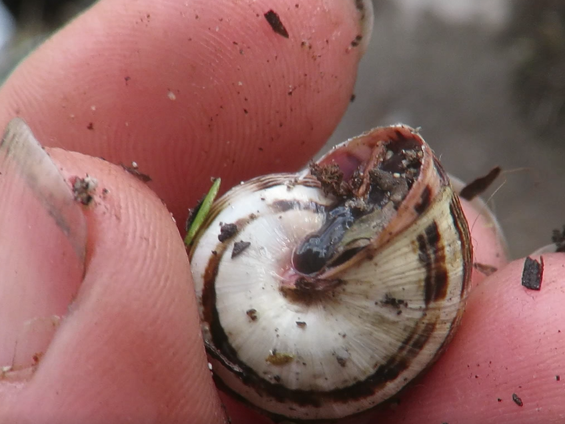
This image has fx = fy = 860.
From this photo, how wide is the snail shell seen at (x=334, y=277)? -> 0.019 meters
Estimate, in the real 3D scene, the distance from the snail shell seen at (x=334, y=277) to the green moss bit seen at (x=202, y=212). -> 0.012 meters
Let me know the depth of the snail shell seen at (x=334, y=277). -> 0.053 meters
